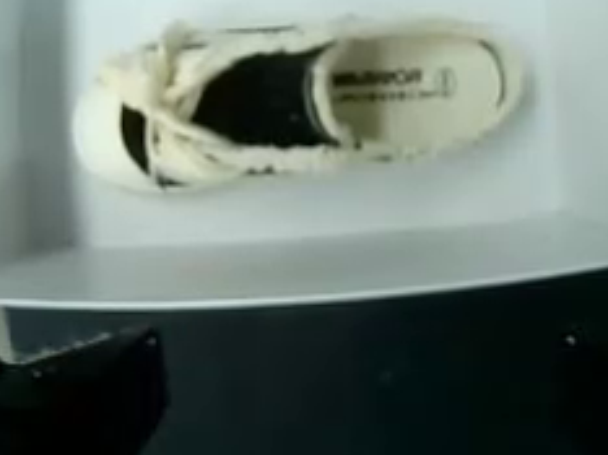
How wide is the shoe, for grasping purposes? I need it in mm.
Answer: Somewhere near 68 mm.
